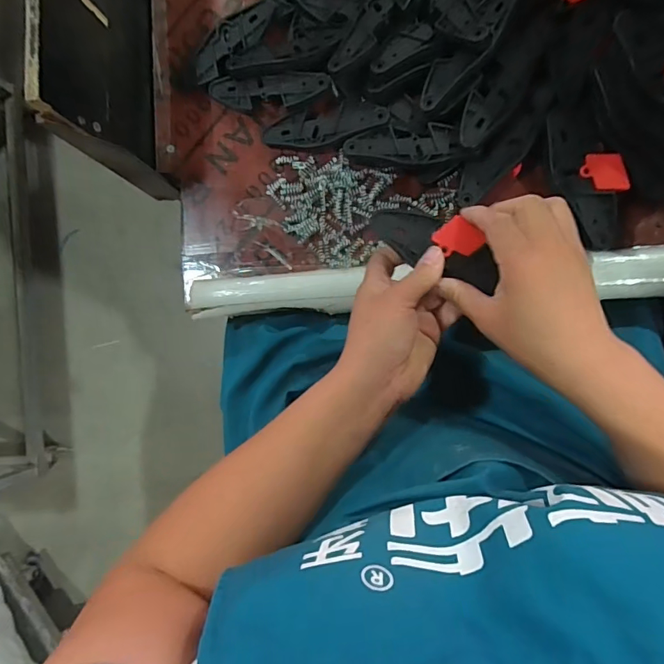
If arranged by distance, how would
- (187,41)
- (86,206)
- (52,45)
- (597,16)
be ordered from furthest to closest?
(86,206)
(187,41)
(597,16)
(52,45)

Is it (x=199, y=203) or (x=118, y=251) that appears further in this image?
(x=118, y=251)

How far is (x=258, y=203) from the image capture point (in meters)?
0.47

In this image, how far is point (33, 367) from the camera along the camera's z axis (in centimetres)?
124.0

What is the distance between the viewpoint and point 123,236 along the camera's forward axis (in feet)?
4.38

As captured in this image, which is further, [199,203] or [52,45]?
[199,203]

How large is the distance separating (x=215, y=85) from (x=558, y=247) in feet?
1.23

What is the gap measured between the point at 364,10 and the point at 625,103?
0.808 feet

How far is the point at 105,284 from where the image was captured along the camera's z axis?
4.296 ft

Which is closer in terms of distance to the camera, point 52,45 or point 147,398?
point 52,45

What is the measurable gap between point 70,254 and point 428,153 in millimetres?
1204

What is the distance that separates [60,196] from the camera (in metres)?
1.29

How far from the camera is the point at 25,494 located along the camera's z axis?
1.36m

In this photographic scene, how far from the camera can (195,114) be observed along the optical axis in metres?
0.48

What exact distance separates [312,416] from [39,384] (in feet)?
4.03

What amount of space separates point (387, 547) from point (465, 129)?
0.36 metres

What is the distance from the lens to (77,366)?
128.7 centimetres

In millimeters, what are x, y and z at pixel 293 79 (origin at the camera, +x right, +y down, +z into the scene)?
(-38, -250, 452)

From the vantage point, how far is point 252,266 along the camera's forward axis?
47.4cm

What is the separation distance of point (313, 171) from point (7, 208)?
1363 millimetres

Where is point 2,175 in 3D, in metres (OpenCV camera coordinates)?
(-0.986, -0.468, 1.367)

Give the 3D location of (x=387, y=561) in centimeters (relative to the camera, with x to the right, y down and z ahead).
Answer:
(2.5, 10.2, 20.3)

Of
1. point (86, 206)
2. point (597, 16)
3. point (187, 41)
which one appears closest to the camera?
point (597, 16)
